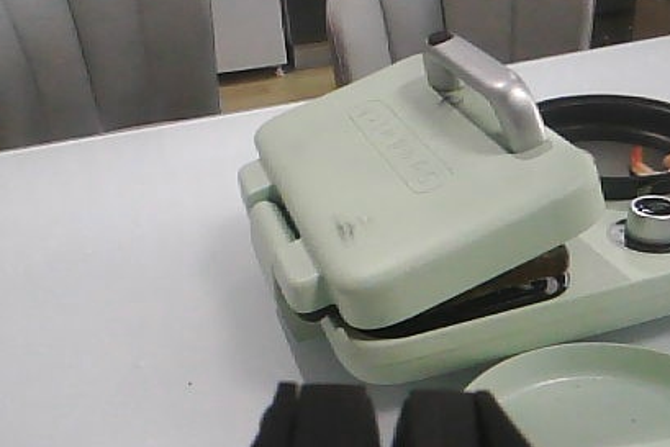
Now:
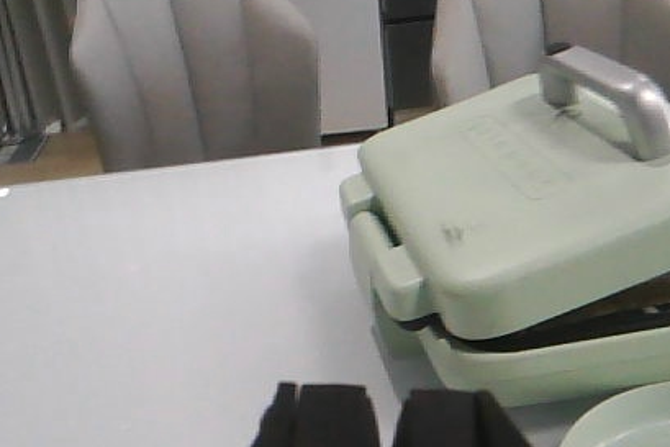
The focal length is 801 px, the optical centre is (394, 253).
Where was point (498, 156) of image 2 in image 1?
[386, 146]
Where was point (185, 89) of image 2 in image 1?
[73, 40]
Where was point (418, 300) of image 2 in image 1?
[316, 293]
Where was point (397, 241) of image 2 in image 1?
[295, 233]
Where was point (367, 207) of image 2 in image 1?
[266, 196]
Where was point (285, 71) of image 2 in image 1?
[178, 18]
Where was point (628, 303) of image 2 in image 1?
[503, 284]
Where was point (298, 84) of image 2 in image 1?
[192, 32]
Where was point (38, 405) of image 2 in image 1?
out of view
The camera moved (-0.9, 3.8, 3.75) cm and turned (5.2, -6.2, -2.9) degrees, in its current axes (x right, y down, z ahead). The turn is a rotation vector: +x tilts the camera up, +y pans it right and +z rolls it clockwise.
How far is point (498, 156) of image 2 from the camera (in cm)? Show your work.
Match in image 1: (386, 146)
Lens distortion: small
Without the rotation = (386, 146) rotated by (-5.2, 6.2, 2.9) degrees = (476, 221)
Parallax in y = 221 − 156 = 65 px
Pixels from centre = 221 − 253 = -32 px
Depth = (focal length × move down − pixels from centre × move ahead) ÷ parallax = (801 × 3.8 − (-32) × 3.75) ÷ 65 = (3043.8 − (-120)) ÷ 65 = 3163.8 ÷ 65 = 48.7 cm
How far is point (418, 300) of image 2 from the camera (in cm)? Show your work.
Match in image 1: (316, 293)
Lens distortion: small
Without the rotation = (316, 293) rotated by (-5.2, 6.2, 2.9) degrees = (399, 364)
Parallax in y = 364 − 300 = 64 px
Pixels from centre = 364 − 253 = 111 px
Depth = (focal length × move down − pixels from centre × move ahead) ÷ parallax = (801 × 3.8 − 111 × 3.75) ÷ 64 = (3043.8 − 416.25) ÷ 64 = 2627.55 ÷ 64 = 41.1 cm
